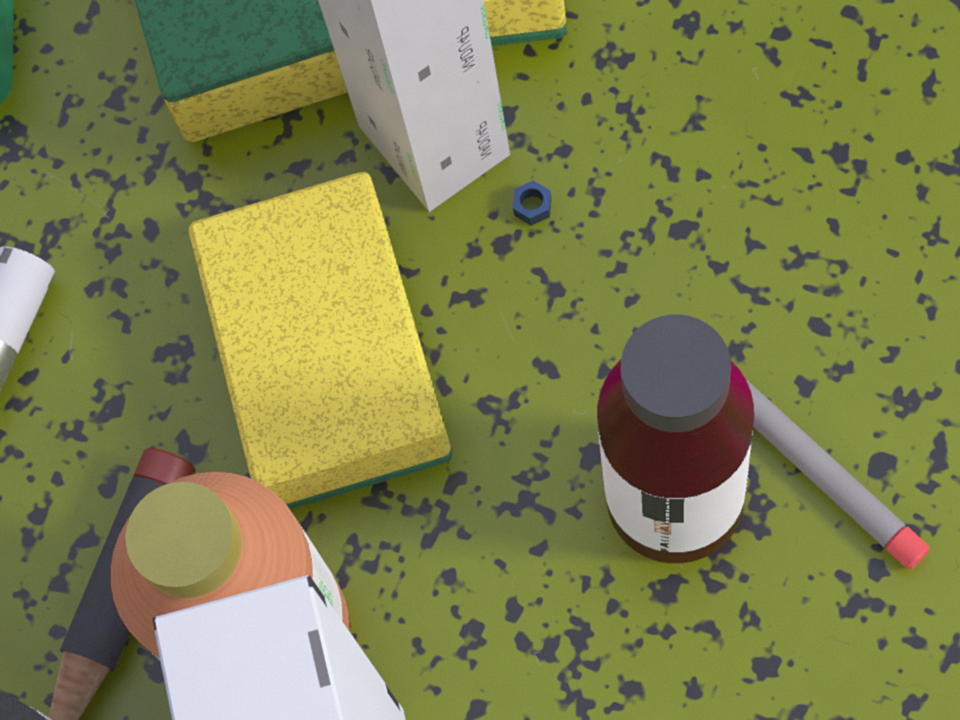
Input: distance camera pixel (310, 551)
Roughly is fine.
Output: 23 inches
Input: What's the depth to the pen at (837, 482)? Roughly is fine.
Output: 25 inches
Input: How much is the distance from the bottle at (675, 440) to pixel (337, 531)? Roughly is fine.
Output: 6 inches
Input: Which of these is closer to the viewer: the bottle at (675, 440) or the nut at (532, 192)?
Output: the bottle
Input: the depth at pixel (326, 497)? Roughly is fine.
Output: 26 inches
